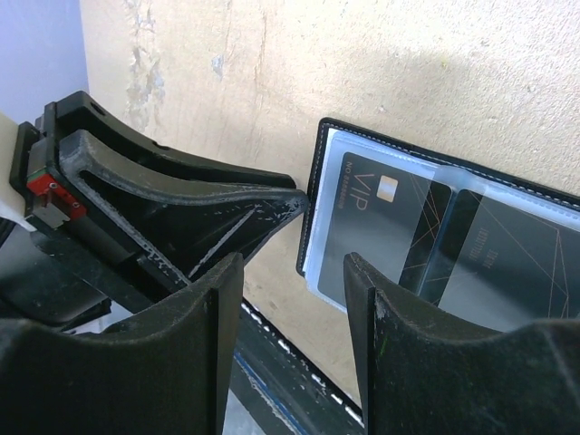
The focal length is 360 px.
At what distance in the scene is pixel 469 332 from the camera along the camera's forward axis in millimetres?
68

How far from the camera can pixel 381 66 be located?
169mm

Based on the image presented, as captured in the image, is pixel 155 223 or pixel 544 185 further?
pixel 155 223

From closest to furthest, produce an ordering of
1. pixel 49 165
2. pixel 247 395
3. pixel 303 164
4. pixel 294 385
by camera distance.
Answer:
pixel 49 165
pixel 303 164
pixel 294 385
pixel 247 395

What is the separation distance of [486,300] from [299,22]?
6.78 inches

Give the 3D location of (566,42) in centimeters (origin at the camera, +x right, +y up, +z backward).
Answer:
(9.0, 6.0, -11.7)

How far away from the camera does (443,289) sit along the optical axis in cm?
16.0

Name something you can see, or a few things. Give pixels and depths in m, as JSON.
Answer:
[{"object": "VIP card", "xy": [381, 217], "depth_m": 0.171}]

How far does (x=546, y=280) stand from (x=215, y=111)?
0.24 metres

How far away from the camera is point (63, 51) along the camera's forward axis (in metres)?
0.49

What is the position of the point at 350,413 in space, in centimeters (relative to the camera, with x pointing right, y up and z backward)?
(3.7, -12.9, -23.8)

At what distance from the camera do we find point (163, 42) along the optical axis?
316 millimetres

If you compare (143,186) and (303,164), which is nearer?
(143,186)

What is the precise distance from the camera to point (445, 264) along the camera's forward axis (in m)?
0.16

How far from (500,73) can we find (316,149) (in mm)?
96

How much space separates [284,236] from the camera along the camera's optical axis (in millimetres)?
253

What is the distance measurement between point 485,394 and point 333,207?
0.15m

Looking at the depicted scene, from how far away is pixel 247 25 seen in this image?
0.757ft
